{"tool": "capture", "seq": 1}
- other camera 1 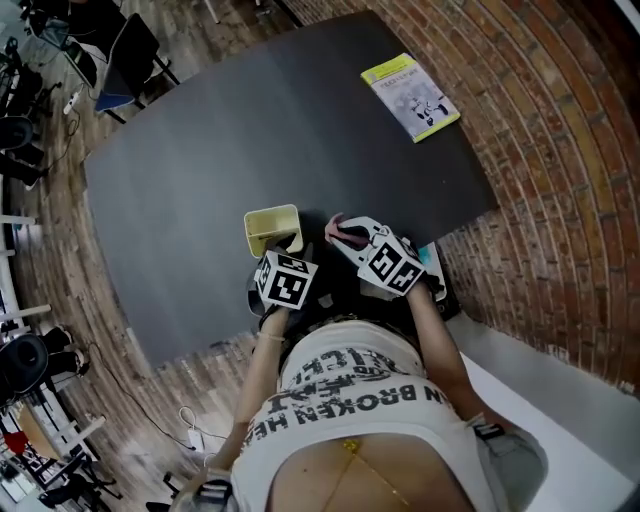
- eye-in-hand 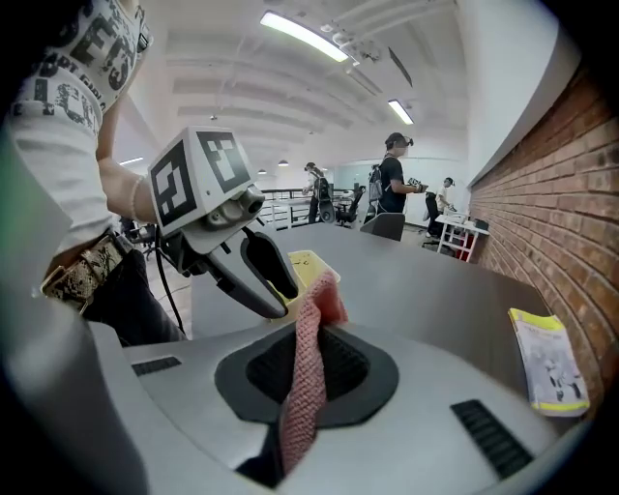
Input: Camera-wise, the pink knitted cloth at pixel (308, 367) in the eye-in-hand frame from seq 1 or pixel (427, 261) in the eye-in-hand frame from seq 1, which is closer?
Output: pink knitted cloth at pixel (308, 367) in the eye-in-hand frame from seq 1
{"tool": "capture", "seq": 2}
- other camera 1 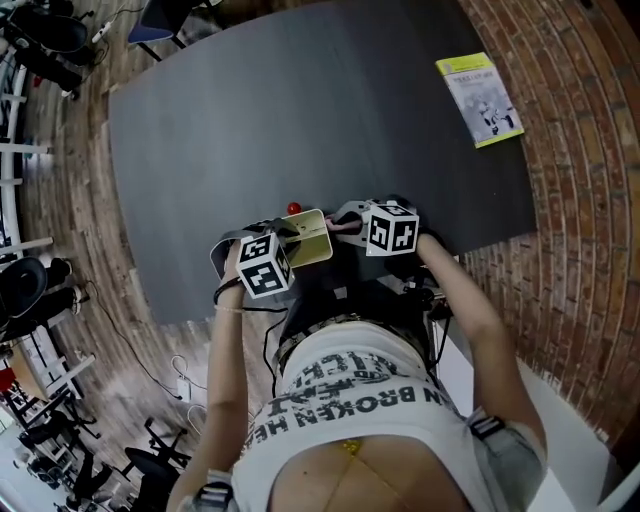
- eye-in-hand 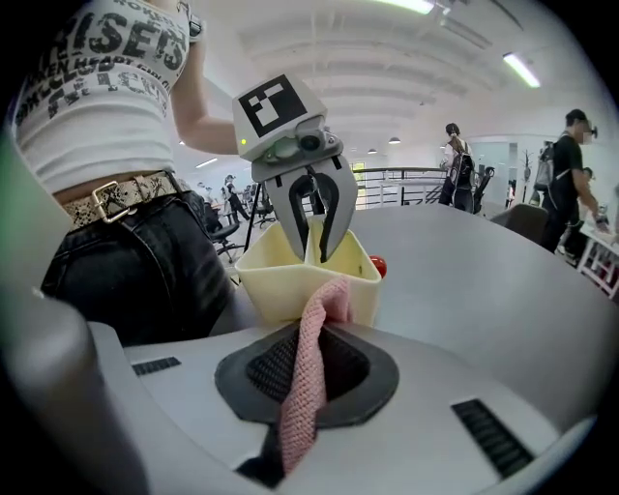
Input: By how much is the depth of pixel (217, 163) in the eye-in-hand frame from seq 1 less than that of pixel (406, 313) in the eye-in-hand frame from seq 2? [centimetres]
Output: 5.5
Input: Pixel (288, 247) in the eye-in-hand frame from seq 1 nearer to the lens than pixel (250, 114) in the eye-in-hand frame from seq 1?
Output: yes
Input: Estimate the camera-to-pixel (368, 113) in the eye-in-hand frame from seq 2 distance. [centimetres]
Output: 349.9
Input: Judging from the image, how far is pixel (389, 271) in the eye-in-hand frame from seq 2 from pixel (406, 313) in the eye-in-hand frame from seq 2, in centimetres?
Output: 8.9
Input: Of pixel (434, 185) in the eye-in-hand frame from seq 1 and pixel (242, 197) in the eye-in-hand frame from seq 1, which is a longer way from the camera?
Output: pixel (434, 185) in the eye-in-hand frame from seq 1
